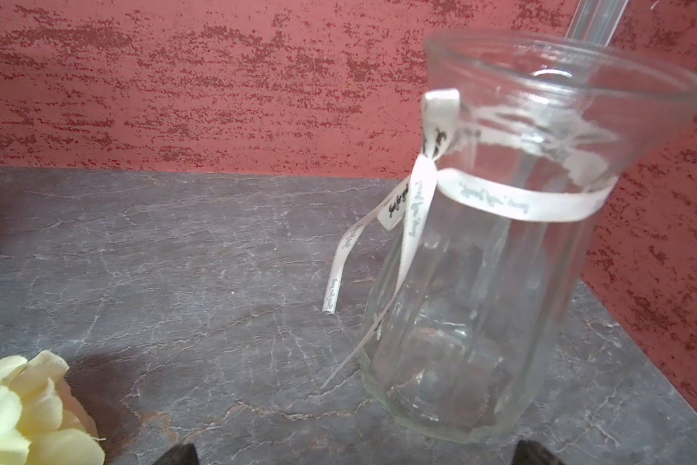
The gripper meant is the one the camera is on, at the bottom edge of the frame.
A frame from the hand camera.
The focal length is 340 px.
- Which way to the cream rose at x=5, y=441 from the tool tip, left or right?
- left
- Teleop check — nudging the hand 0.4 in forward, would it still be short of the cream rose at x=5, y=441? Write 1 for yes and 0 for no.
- 1
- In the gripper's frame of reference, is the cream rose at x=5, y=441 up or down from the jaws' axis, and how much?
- down: 0.9 in
